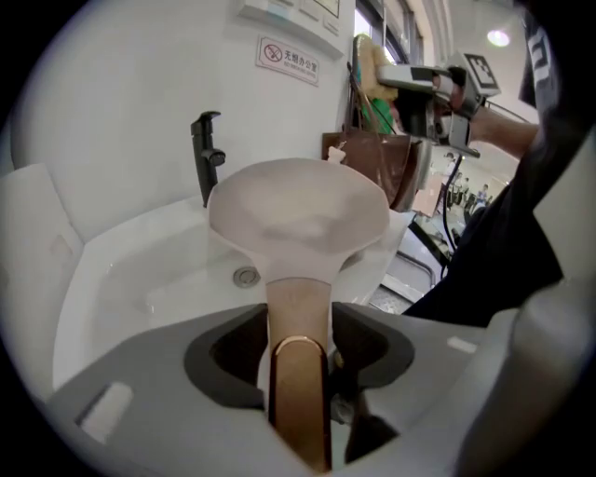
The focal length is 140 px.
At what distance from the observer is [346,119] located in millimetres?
486

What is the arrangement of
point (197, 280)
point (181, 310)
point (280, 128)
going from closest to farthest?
1. point (181, 310)
2. point (197, 280)
3. point (280, 128)

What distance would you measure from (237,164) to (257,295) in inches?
14.40

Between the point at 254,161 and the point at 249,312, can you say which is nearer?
the point at 249,312

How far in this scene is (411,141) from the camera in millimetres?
338

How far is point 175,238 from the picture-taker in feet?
0.727

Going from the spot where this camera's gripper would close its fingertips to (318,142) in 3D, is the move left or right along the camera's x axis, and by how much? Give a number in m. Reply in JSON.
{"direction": "right", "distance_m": 0.079}

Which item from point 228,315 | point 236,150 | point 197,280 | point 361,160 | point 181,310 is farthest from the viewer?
point 361,160

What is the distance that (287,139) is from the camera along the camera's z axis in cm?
43.3

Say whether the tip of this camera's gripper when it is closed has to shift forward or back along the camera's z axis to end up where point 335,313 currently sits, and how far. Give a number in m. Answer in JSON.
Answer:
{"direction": "back", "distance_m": 0.026}

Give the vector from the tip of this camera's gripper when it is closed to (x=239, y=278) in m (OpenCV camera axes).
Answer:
(-0.140, 0.038, 0.189)

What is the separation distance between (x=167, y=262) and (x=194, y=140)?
24.2 centimetres

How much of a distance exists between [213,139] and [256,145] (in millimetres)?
130

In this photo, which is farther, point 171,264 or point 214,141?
point 214,141

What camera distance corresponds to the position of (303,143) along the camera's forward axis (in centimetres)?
48.0

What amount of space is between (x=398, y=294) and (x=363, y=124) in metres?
0.930

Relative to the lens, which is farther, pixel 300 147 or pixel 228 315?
pixel 300 147

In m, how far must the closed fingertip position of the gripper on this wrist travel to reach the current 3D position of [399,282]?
0.985

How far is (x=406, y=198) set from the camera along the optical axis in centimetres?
58.7

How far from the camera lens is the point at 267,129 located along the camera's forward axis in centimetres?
37.5

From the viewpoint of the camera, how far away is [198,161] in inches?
8.88

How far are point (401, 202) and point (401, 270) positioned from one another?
2.247ft

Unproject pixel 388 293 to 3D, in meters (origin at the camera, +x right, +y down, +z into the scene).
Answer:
(0.549, 0.336, 0.737)

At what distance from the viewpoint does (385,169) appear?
41.8cm

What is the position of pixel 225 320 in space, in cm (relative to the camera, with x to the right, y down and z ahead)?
(-3.7, 4.2, 6.1)

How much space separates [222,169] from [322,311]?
16.87 inches

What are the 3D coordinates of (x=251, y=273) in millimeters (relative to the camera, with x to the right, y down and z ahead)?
(-107, 83, 314)
